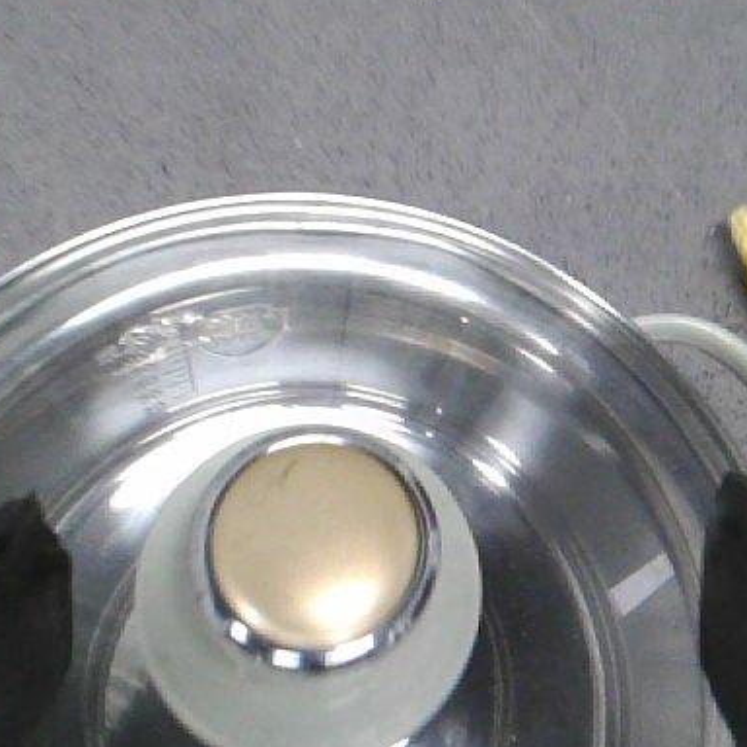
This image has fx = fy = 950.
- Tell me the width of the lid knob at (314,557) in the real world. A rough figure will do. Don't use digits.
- four centimetres
